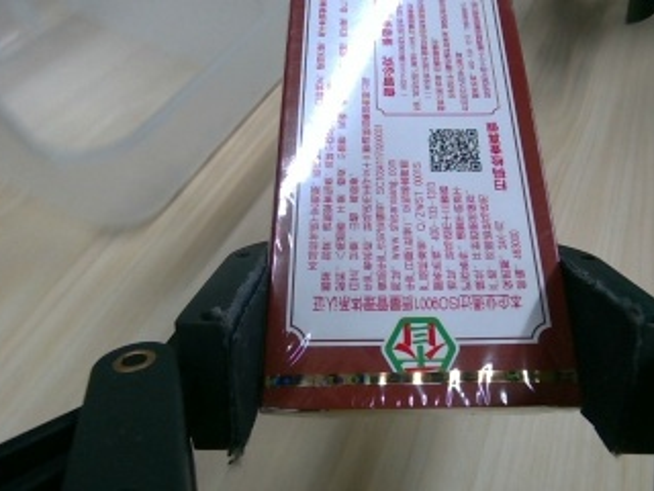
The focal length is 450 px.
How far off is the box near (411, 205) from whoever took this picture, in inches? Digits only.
3.3
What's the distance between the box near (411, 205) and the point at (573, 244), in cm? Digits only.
15.1
